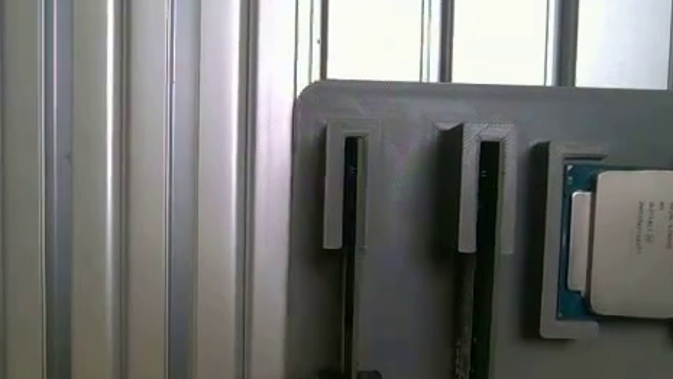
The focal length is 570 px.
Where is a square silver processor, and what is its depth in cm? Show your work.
Pixel: (657, 219)
Endpoints: (652, 317), (661, 171)
Size in pixels = √((661 - 652)² + (317 - 171)²) = 146 px
True size ≈ 4.2 cm
Distance from the camera = focal length × true size / size in pixels = 570 × 4.2 / 146 = 16.4 cm
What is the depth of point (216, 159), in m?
0.182
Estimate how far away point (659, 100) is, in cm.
17.3
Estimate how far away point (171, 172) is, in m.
0.184
